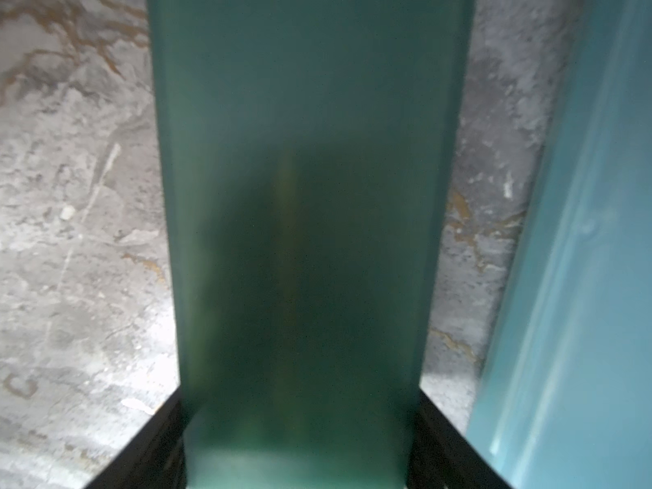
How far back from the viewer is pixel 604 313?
0.319ft

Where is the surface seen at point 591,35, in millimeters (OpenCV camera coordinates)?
(75, -55, 85)

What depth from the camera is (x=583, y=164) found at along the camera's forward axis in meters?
0.088

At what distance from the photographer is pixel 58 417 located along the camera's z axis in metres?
0.108

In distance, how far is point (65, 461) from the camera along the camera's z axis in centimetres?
11.4

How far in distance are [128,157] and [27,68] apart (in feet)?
0.128

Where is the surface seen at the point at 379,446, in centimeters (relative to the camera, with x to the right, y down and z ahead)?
(1.4, 5.1, 7.6)

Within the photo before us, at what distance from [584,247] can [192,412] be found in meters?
0.124

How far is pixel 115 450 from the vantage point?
0.114m

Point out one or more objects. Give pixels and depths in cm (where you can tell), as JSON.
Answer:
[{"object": "light blue case", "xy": [595, 254], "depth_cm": 9.3}, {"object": "dark green pencil case", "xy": [299, 169]}]

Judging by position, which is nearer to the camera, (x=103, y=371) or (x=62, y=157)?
(x=62, y=157)

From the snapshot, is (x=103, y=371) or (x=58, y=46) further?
(x=103, y=371)

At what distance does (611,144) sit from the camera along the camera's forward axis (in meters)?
0.084

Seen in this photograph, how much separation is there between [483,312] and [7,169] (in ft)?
0.575

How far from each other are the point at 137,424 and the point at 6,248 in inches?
3.26

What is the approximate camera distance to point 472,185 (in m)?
0.096

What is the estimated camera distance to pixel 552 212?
93mm
